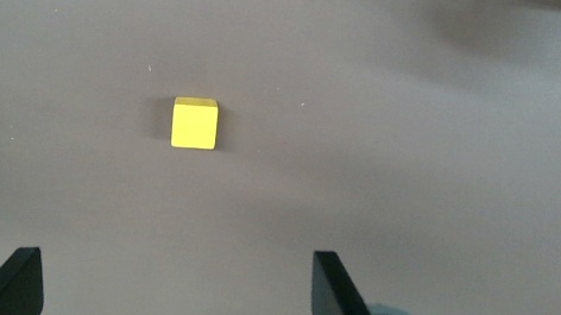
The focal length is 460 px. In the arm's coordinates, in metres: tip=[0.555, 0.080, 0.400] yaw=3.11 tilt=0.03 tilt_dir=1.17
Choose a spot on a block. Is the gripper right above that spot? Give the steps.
Block: at (196, 121)
Going straight down, the gripper lands at: (203, 95)
Offset right in the picture: about -0.007 m
Offset up in the picture: about -0.023 m
Picture right, in the arm's axes = (cos(yaw), sin(yaw)) = (cos(3.11), sin(3.11)) = (-1.000, 0.032)
Picture up, in the arm's axes = (-sin(yaw), cos(yaw)) = (-0.032, -1.000)
Move = offset right * picture right + offset up * picture up = -0.007 * (-1.000, 0.032) + (-0.023) * (-0.032, -1.000) = (0.008, 0.023) m
Goal = tip + move = (0.555, 0.080) + (0.008, 0.023) = (0.563, 0.103) m
Length of the move = sqrt(0.008^2 + 0.023^2) = 0.024 m
Lined up (within 0.02 m)? 0.024 >= 0.02, so no
